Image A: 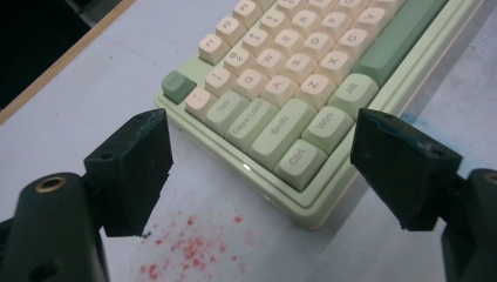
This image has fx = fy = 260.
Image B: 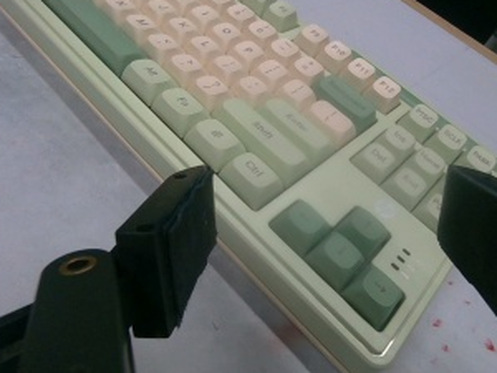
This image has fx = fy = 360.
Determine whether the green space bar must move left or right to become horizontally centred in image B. Right.
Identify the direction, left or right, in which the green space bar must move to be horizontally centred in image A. Left.
